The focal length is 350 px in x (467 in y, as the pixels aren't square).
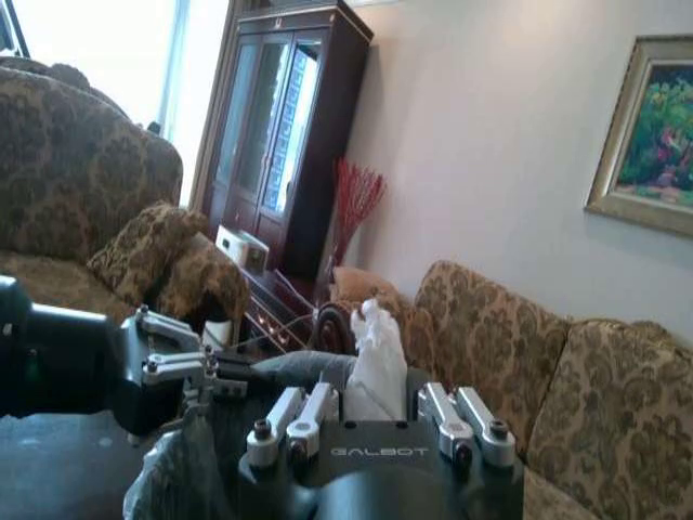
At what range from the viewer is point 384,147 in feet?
8.954

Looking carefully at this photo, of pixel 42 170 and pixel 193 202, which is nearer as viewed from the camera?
pixel 42 170

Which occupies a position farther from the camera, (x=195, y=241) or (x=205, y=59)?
(x=205, y=59)

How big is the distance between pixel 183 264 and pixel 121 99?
2.675 m

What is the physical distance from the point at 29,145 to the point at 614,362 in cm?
246.6

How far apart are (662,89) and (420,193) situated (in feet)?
4.228

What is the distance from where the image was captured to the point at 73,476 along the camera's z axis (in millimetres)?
590

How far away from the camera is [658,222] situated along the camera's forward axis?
1588 mm

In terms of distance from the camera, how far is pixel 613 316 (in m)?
1.666

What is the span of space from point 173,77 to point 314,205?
196.2 centimetres

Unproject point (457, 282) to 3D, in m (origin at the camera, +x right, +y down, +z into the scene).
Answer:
(0.584, 0.065, 1.897)

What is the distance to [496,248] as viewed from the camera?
2.068 metres

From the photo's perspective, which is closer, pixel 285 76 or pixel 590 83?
pixel 590 83

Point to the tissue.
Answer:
[378,351]

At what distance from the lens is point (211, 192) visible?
3780mm

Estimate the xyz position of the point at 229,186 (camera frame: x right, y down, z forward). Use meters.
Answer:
(-1.186, -0.588, 3.481)

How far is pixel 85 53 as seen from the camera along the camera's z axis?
10.245 ft

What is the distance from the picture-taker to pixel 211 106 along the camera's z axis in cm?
381.0
